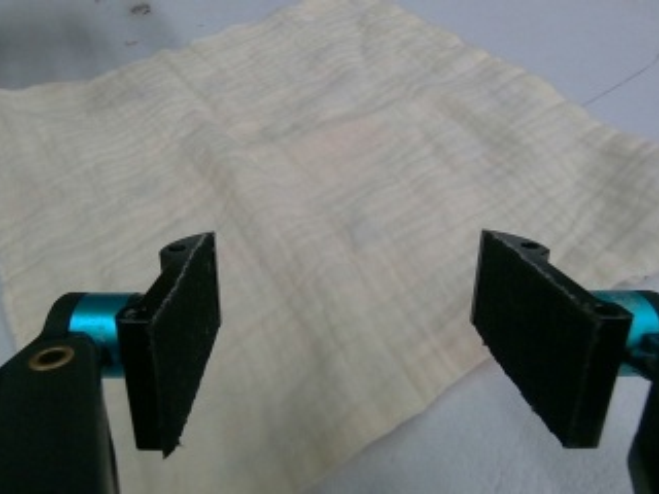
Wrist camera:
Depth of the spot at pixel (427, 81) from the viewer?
26.7 cm
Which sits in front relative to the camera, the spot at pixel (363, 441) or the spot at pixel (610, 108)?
the spot at pixel (363, 441)
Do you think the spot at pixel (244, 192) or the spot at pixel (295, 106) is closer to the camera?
the spot at pixel (244, 192)
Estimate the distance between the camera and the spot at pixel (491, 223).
20.0 cm
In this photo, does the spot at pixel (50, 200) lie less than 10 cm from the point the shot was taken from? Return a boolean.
false
